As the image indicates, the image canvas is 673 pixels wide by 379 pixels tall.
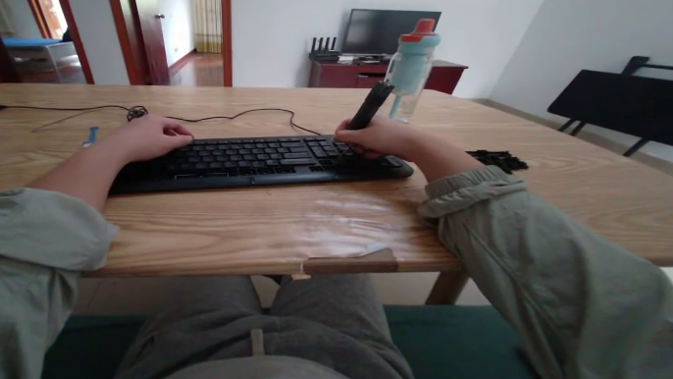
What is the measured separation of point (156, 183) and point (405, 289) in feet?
2.37

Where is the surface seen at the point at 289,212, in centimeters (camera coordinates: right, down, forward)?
(-5.5, 3.3, 34.9)

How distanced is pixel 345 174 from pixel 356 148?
0.06m

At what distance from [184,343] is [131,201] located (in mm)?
257

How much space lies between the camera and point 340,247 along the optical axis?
1.029 feet

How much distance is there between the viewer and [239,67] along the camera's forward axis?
2.28m

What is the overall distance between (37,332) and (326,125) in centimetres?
55.6

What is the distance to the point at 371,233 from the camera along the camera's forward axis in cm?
34.5

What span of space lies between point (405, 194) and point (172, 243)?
28.4cm

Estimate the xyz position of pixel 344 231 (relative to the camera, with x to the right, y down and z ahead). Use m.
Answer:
(0.005, 0.056, 0.336)

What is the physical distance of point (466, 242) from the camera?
1.040 feet

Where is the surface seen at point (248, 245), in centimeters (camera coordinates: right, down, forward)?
(-8.6, 7.2, 29.4)

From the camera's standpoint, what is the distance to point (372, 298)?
583mm

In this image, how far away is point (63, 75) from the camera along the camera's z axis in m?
3.60

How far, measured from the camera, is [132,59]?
2082mm

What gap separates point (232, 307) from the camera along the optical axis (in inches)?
19.23

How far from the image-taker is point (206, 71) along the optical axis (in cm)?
480.1
